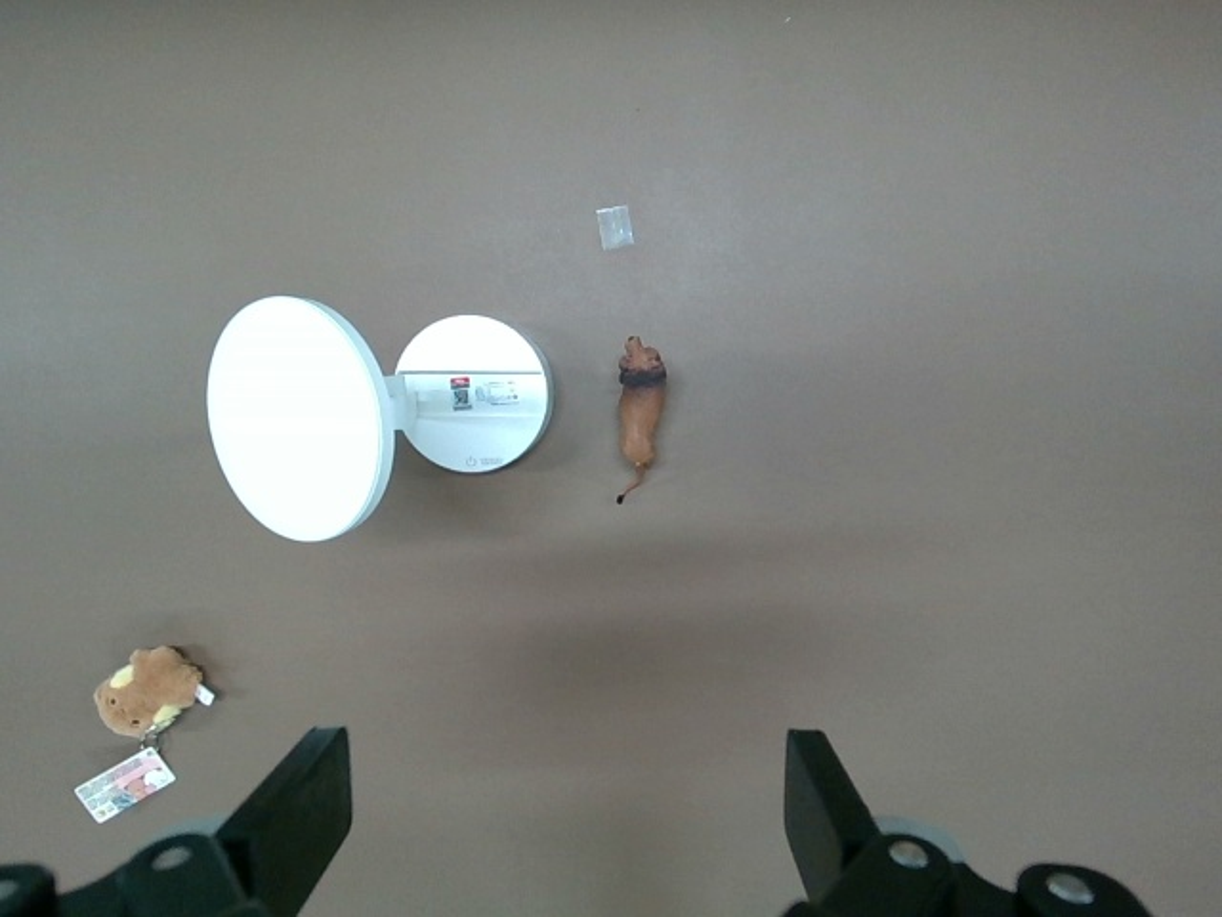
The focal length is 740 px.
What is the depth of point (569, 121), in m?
0.551
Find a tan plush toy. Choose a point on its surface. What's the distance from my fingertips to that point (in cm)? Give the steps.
Where the fingertips would meet: pixel (570, 746), depth ≈ 16.4 cm
Tan plush toy: pixel (142, 698), depth ≈ 60.0 cm
Ahead = object depth - fingertip depth = 60.0 - 16.4 = 43.6 cm
Right of the fingertips ≈ -37.8 cm
Down from the fingertips ≈ 12.7 cm
Total distance = sqrt(ahead^2 + right^2 + down^2) = sqrt(43.6^2 + (-37.8)^2 + 12.7^2) = 59.1 cm
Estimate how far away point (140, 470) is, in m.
0.606
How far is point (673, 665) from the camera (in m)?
0.603
